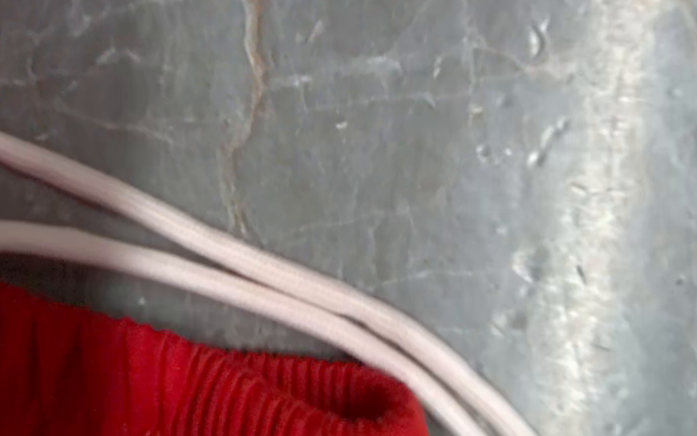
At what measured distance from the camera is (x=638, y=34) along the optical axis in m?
0.10

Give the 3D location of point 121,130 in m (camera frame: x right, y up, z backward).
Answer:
(-0.042, 0.015, -0.095)

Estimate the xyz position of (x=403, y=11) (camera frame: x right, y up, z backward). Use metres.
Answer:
(0.009, 0.034, -0.095)

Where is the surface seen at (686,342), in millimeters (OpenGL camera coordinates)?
(59, -20, -103)

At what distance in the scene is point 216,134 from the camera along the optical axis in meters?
0.10

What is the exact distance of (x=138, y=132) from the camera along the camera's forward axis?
0.10 metres

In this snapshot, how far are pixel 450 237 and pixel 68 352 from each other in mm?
69

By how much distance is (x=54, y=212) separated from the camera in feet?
0.32

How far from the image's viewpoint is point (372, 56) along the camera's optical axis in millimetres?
96

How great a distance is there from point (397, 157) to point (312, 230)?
0.02 meters

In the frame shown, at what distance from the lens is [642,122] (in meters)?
0.10

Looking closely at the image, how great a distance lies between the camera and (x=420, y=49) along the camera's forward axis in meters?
0.10

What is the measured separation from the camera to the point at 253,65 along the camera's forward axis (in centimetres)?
9.5

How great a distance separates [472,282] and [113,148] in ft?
0.23

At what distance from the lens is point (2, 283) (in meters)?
0.09

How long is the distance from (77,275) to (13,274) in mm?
12

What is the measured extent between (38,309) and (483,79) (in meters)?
0.09

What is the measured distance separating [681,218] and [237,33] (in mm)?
84
